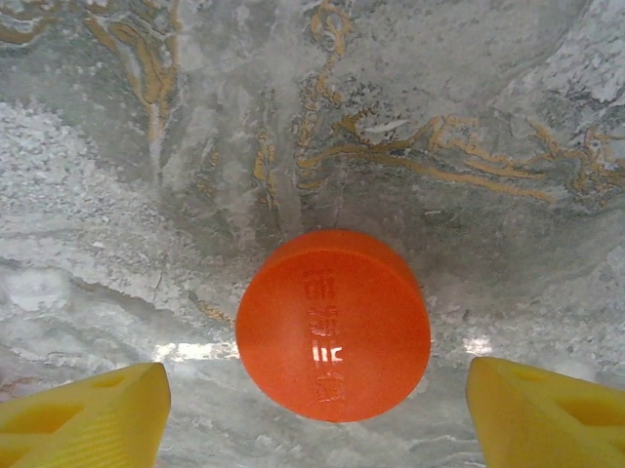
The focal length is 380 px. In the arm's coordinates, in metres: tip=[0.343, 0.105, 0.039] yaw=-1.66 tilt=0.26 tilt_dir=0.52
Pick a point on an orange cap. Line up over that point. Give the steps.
Orange cap: at (333, 326)
Where the gripper would land: (321, 365)
Gap right in the image ≈ 0.003 m
Gap up in the image ≈ 0.011 m
Image right, in the arm's axes = (cos(yaw), sin(yaw)) = (cos(-1.66), sin(-1.66)) = (-0.089, -0.996)
Image up, in the arm's axes = (-sin(yaw), cos(yaw)) = (0.996, -0.089)
Move = gap right × image right + gap up × image up = 0.003 × (-0.089, -0.996) + 0.011 × (0.996, -0.089) = (0.011, -0.004) m
Target = tip + move = (0.343, 0.105) + (0.011, -0.004) = (0.354, 0.101) m
Length of the move = √(0.011² + (-0.004)²) = 0.012 m
Already lined up (within 0.02 m)? 0.012 < 0.02, so yes
